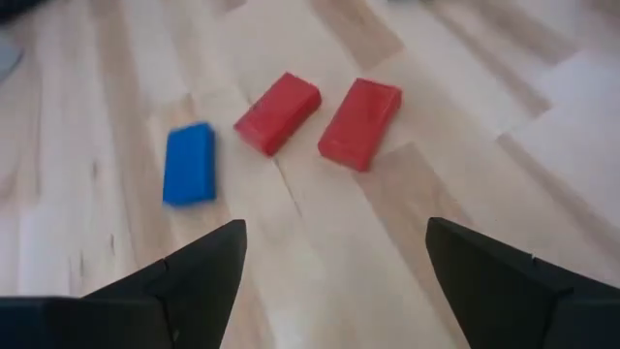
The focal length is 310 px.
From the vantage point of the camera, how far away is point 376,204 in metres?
0.202

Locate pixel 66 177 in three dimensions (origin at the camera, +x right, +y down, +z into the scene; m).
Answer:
(-0.219, 0.000, 0.276)

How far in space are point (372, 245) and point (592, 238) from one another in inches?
4.59

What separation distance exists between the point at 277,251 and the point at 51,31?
1.410ft

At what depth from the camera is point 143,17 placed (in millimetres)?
360

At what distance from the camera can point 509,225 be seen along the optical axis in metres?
0.178

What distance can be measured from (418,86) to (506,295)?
0.631 ft

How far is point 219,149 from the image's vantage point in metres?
0.251

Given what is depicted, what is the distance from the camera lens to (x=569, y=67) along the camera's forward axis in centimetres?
21.2

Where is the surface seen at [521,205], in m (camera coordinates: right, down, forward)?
(0.122, 0.016, 0.182)

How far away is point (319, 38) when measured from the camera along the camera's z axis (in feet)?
0.919

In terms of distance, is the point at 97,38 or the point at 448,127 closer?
the point at 448,127

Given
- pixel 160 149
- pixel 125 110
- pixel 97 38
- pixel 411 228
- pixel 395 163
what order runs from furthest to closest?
pixel 97 38, pixel 125 110, pixel 160 149, pixel 395 163, pixel 411 228

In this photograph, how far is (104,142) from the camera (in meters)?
0.285

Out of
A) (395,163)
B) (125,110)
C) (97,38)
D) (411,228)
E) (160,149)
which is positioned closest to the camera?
(411,228)

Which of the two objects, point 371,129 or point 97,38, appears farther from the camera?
point 97,38

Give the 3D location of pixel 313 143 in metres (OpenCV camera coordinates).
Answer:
(0.001, -0.025, 0.233)

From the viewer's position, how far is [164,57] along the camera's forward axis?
31.9cm

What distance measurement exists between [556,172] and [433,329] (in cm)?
11.8

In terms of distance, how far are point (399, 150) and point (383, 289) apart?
0.092 meters

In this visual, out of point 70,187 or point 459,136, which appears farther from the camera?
point 70,187

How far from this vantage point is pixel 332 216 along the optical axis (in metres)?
0.205

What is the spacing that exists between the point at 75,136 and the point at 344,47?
26.7 cm

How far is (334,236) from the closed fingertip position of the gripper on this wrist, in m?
0.092

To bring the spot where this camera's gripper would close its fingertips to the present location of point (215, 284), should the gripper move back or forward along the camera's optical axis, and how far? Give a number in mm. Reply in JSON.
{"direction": "back", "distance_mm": 30}

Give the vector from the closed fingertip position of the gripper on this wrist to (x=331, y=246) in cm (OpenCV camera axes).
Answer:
(0.2, 2.4, 8.7)

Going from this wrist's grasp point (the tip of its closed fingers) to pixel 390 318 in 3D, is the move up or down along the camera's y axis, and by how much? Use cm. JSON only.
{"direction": "down", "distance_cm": 5.8}
